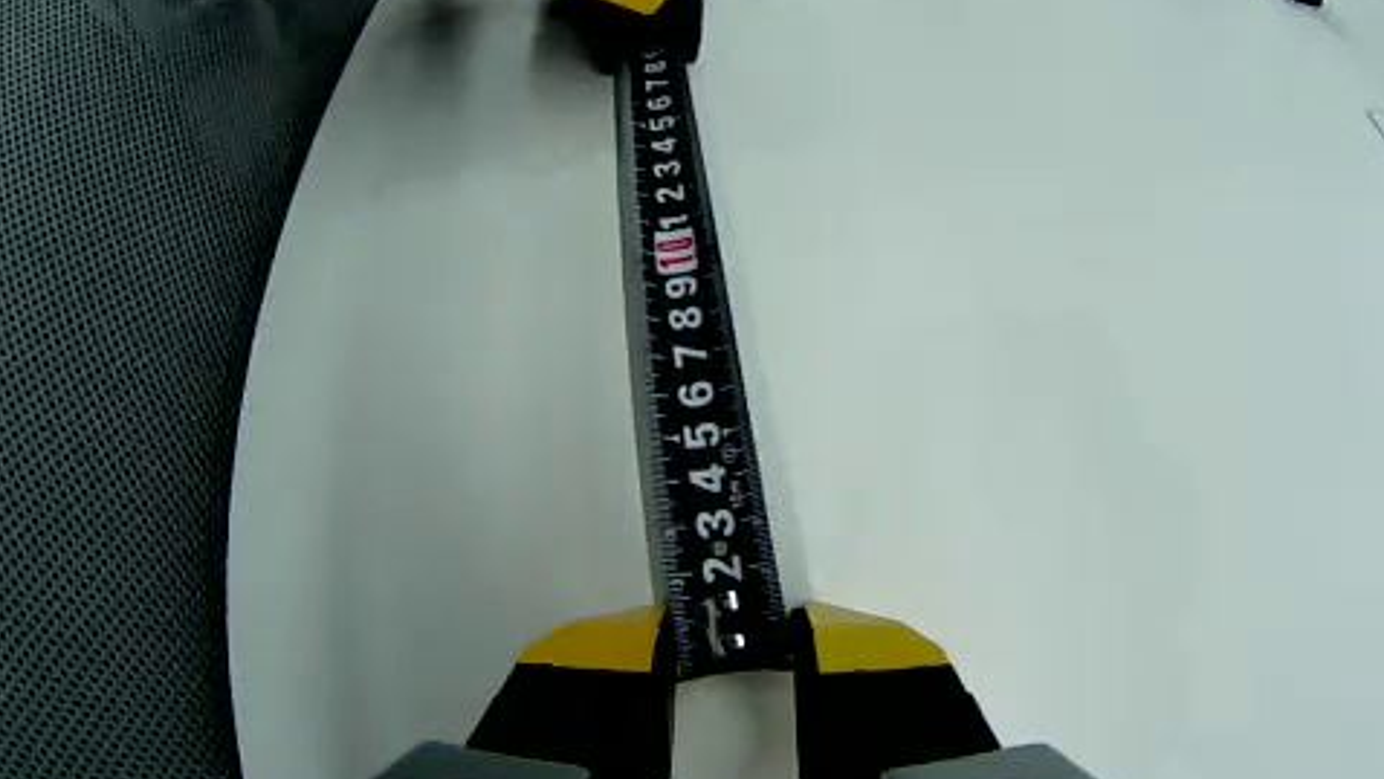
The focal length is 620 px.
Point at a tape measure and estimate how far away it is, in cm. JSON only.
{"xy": [707, 519], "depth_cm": 12.2}
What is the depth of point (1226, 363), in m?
0.142
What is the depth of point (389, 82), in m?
0.225
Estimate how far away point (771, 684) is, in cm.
11.6
